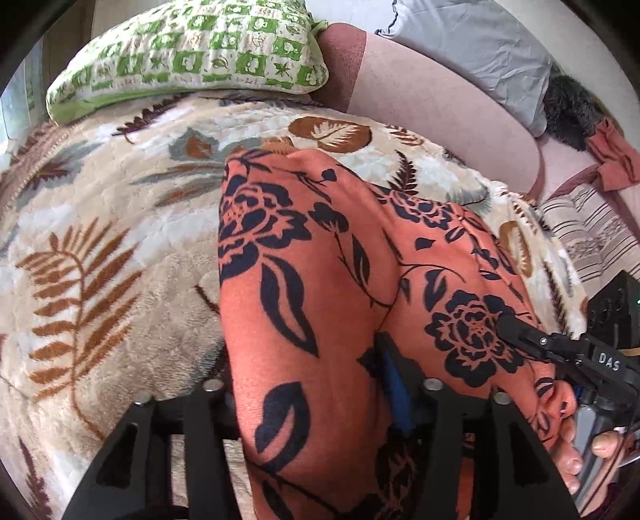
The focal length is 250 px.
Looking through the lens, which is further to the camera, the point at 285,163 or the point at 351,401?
the point at 285,163

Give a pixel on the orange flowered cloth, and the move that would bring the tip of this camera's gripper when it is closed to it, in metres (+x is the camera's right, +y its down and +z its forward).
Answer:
(320, 288), offset (0.001, -0.030, -0.037)

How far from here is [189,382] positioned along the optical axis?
0.107 meters

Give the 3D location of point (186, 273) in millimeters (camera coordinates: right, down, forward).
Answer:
(-86, -1, 143)

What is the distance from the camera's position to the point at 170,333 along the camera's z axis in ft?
0.387

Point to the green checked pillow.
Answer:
(192, 52)

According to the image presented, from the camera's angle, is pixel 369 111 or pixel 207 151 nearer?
pixel 207 151

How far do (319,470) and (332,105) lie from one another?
0.540 metres

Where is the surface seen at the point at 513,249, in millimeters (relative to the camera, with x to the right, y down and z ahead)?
(331, -44, 320)

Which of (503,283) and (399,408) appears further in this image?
(503,283)

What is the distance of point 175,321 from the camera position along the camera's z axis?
0.124 m

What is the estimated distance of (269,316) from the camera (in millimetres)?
83

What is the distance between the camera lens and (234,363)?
8.0cm

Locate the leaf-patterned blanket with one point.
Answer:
[100, 248]

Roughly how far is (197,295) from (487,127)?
0.689 m

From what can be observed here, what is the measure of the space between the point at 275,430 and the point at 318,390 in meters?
0.019

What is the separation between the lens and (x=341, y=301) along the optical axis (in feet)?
0.318

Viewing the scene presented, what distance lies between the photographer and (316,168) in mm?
155

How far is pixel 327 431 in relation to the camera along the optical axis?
0.220 ft

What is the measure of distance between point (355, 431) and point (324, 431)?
1.3 cm
